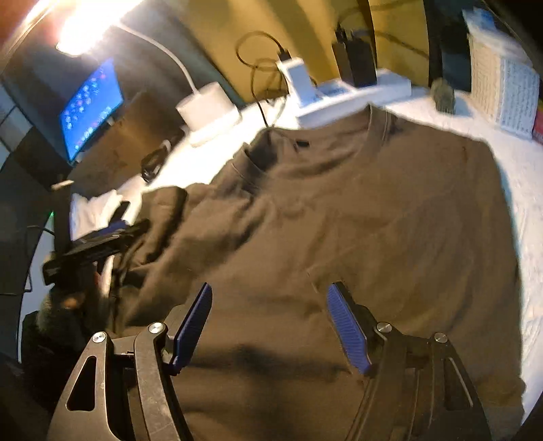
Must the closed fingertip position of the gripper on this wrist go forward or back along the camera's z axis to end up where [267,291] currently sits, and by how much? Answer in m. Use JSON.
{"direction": "forward", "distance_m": 0.025}

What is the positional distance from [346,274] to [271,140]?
6.63 inches

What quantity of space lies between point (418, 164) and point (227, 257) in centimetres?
19.7

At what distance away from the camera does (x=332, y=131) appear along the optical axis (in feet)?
0.70

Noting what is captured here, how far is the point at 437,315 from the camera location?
9.1 centimetres

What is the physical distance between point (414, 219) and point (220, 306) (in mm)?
169

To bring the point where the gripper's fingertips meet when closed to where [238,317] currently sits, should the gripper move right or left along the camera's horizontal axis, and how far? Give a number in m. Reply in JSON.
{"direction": "left", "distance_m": 0.026}

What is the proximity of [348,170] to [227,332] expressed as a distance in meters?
0.17

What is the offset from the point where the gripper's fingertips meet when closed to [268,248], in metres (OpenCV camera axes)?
(-0.002, -0.023, 0.043)

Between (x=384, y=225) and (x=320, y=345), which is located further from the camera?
(x=384, y=225)

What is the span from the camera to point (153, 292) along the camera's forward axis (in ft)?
0.56

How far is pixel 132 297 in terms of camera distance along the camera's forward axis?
0.19 meters

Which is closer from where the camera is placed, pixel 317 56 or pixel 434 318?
pixel 434 318

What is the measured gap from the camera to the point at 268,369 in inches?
4.79

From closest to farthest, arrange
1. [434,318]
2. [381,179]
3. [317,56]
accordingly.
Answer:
[434,318], [381,179], [317,56]

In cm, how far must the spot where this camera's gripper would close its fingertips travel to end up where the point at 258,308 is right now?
3.0

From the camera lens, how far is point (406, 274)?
0.378 feet

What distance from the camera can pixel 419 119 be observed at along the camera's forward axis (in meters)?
0.18

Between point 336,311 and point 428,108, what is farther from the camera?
point 428,108

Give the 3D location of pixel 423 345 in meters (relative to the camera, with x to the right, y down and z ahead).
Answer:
(0.063, 0.046, 0.059)

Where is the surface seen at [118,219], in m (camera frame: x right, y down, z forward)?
(-0.287, -0.024, 0.321)

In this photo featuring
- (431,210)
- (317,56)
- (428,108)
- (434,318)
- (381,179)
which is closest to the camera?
(434,318)

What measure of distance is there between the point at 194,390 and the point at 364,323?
0.15m

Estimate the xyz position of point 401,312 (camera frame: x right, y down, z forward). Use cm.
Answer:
(8.3, 5.1, 10.5)

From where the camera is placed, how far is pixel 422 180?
0.14 metres

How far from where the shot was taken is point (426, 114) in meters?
0.18

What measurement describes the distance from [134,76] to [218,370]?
49.4cm
